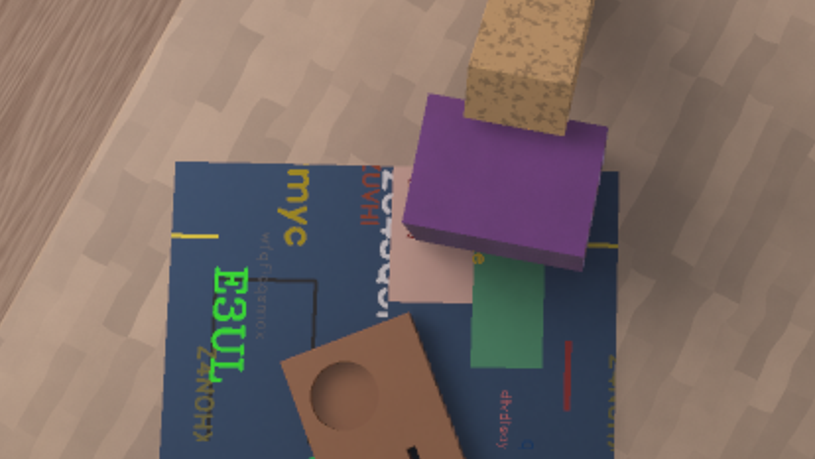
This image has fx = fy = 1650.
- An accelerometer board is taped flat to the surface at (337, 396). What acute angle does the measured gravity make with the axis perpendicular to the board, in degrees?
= 0
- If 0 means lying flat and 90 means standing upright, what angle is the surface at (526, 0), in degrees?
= 37
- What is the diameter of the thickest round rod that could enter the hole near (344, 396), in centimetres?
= 3
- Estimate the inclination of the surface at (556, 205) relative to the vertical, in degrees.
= 90
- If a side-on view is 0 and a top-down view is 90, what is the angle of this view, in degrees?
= 81
